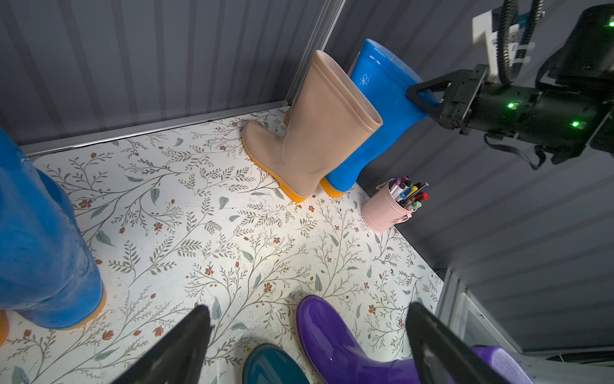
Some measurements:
To keep away from the beige boot at <335, 117>, should the gripper head left or head right?
A) right
B) left
B) left

Which sideways direction is toward the bright blue rubber rain boot at <382, 76> for the gripper, left or right?
A) left
B) right
B) right

Retreating from the beige boot at <335, 117>: gripper down or up in the image?
A) down
B) up
A) down

